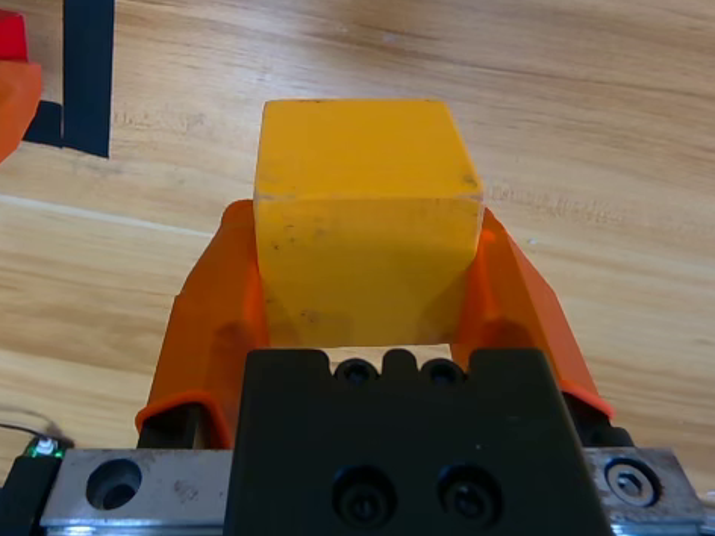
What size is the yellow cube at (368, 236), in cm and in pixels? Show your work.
True span ≈ 5.3 cm
Edges: (368, 100), (368, 344)
Apparent span = 344 − 100 = 244 px
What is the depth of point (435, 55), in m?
0.227
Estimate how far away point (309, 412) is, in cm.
7.1
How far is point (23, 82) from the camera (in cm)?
19.7
